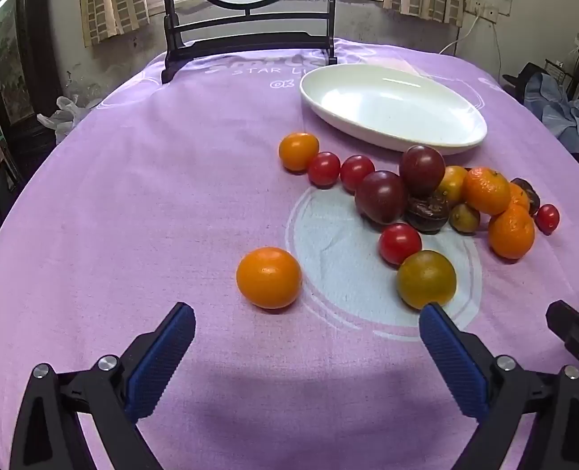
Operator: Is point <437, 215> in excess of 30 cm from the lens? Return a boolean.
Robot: False
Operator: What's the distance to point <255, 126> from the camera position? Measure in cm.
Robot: 30.9 cm.
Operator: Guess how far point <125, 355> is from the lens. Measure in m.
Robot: 0.072 m.
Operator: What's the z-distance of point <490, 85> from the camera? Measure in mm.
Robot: 427 mm.
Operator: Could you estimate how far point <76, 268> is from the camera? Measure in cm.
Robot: 18.8 cm.
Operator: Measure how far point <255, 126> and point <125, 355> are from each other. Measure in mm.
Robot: 291 mm.
